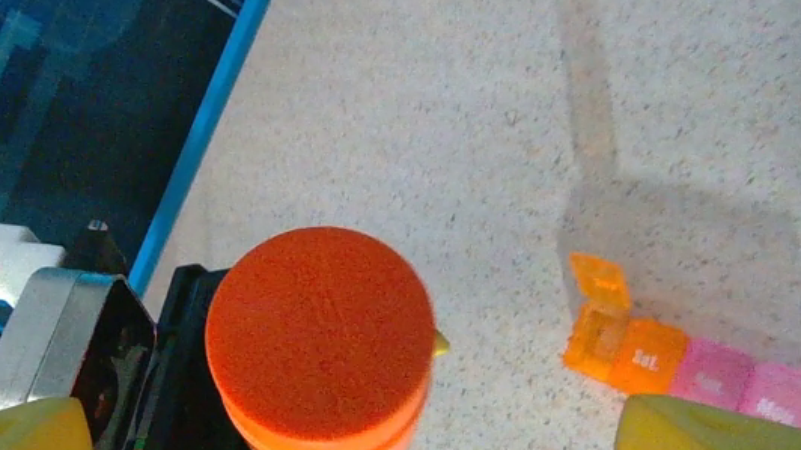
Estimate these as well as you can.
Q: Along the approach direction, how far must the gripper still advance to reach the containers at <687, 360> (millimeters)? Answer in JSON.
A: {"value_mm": 154}
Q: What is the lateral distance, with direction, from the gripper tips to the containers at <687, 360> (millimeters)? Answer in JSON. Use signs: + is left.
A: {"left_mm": -165}
